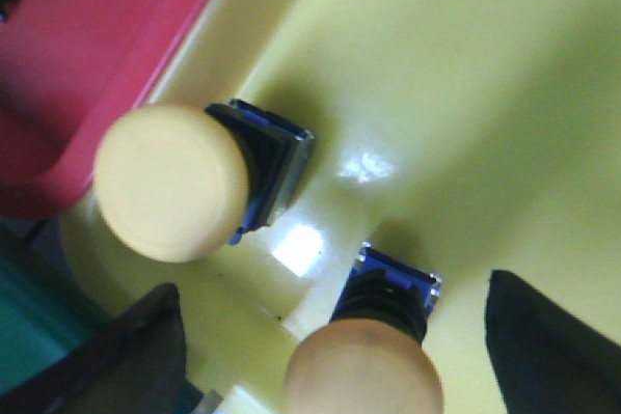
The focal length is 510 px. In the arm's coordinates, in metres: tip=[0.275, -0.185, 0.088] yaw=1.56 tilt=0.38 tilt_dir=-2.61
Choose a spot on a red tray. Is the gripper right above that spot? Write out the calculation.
Red tray: at (93, 34)
Spot straight below the gripper: (367, 277)
Gap right in the image ≈ -0.111 m
Gap up in the image ≈ 0.088 m
Image right, in the arm's axes = (cos(yaw), sin(yaw)) = (cos(1.56), sin(1.56)) = (0.011, 1.000)
Image up, in the arm's axes = (-sin(yaw), cos(yaw)) = (-1.000, 0.011)
Move = gap right × image right + gap up × image up = -0.111 × (0.011, 1.000) + 0.088 × (-1.000, 0.011) = (-0.089, -0.110) m
Goal = tip + move = (0.275, -0.185) + (-0.089, -0.110) = (0.186, -0.295) m
Distance to move = √((-0.089)² + (-0.110)²) = 0.141 m
Lined up (within 0.02 m)? 0.141 ≥ 0.02, so no
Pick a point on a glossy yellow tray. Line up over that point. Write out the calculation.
Glossy yellow tray: at (498, 107)
Spot straight below the gripper: (367, 277)
Gap right in the image ≈ 0.042 m
Gap up in the image ≈ 0.052 m
Image right, in the arm's axes = (cos(yaw), sin(yaw)) = (cos(1.56), sin(1.56)) = (0.011, 1.000)
Image up, in the arm's axes = (-sin(yaw), cos(yaw)) = (-1.000, 0.011)
Move = gap right × image right + gap up × image up = 0.042 × (0.011, 1.000) + 0.052 × (-1.000, 0.011) = (-0.052, 0.043) m
Goal = tip + move = (0.275, -0.185) + (-0.052, 0.043) = (0.223, -0.142) m
Distance to move = √((-0.052)² + 0.043²) = 0.067 m
Already lined up (within 0.02 m)? 0.067 ≥ 0.02, so no
